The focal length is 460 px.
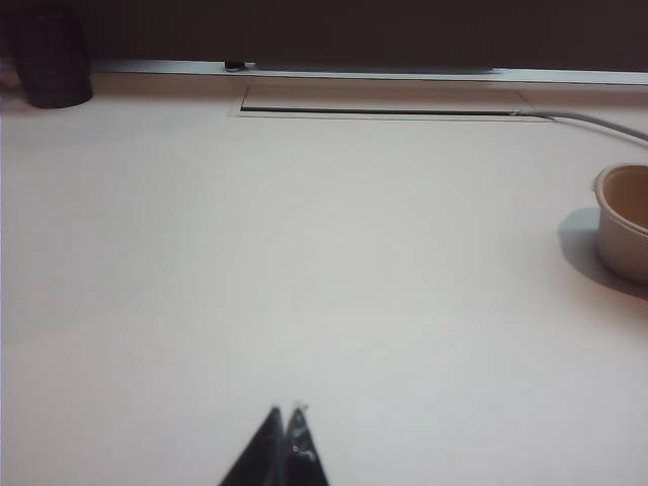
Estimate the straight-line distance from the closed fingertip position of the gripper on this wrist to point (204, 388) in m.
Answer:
0.166

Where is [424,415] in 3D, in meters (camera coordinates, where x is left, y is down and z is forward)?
(-0.047, 0.088, 0.236)

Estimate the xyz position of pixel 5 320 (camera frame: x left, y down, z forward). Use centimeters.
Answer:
(19.9, 4.6, 28.1)

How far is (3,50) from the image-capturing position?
602mm

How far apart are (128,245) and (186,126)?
0.228m

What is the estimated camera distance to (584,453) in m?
0.221

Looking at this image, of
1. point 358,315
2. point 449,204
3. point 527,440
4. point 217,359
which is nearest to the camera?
point 527,440

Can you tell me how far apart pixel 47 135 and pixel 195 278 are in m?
0.313

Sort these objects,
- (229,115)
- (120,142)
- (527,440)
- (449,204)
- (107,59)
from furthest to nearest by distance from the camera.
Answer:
(107,59), (229,115), (120,142), (449,204), (527,440)

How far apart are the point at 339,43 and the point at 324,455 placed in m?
0.570

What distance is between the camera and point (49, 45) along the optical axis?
52.3 centimetres

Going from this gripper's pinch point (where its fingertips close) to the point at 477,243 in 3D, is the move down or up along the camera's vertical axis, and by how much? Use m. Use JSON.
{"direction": "up", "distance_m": 0.038}

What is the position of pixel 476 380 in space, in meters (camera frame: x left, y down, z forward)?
(-0.079, 0.075, 0.254)

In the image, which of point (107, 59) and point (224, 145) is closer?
point (224, 145)

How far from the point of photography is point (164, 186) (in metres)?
0.415

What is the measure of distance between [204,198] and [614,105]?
550mm

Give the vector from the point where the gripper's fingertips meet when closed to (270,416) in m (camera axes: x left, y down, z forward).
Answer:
(0.022, 0.049, 0.138)

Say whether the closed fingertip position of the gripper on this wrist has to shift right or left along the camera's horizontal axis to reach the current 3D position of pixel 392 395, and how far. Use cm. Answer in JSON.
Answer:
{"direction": "right", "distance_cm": 4.1}

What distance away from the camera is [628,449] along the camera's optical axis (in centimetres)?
22.3

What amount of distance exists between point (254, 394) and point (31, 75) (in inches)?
19.95

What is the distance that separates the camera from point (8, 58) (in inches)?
25.47

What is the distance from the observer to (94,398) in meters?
0.239

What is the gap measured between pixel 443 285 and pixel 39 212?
12.86 inches

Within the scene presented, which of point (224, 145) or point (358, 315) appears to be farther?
point (224, 145)

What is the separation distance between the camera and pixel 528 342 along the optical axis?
278 millimetres

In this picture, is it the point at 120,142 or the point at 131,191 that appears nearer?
the point at 131,191

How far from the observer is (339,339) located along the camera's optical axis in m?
0.275
